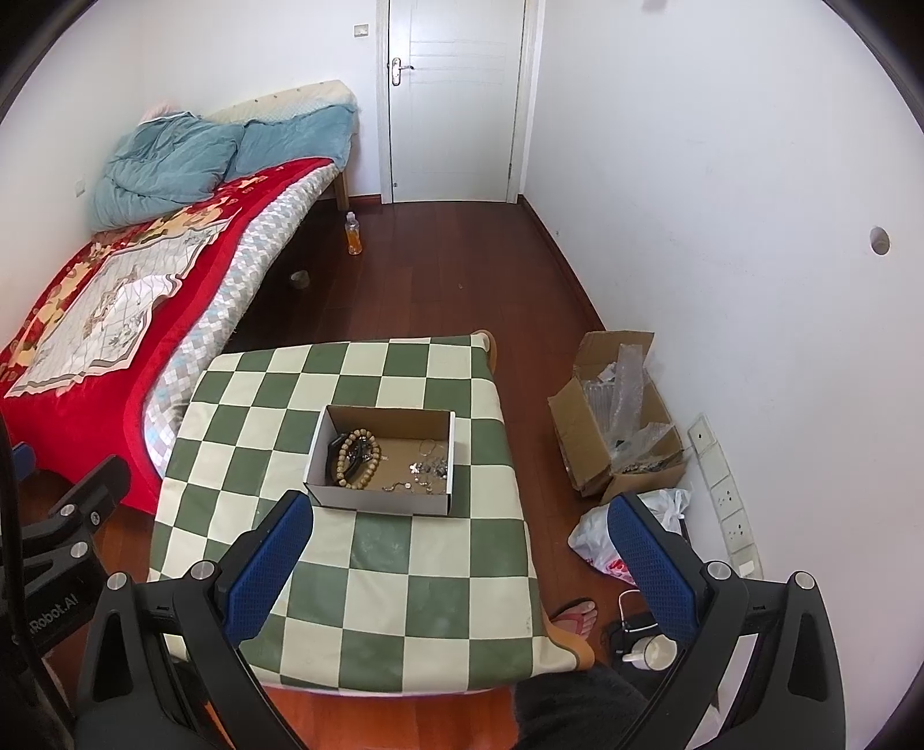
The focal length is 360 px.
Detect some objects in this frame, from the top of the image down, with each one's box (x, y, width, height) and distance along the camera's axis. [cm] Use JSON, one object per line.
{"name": "blue pillow", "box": [225, 105, 131, 76], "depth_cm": 148.3}
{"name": "brown cardboard box", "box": [549, 331, 136, 166], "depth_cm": 84.9}
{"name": "open cardboard tray box", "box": [304, 405, 152, 111], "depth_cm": 50.5}
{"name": "white power outlet", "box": [688, 415, 28, 40], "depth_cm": 73.7}
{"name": "white power outlet", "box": [710, 475, 33, 46], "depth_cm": 62.5}
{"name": "white plastic bag", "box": [568, 489, 122, 97], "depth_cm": 76.4}
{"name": "white power outlet", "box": [721, 509, 33, 45], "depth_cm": 57.2}
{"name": "white mug", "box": [623, 635, 55, 37], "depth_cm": 54.2}

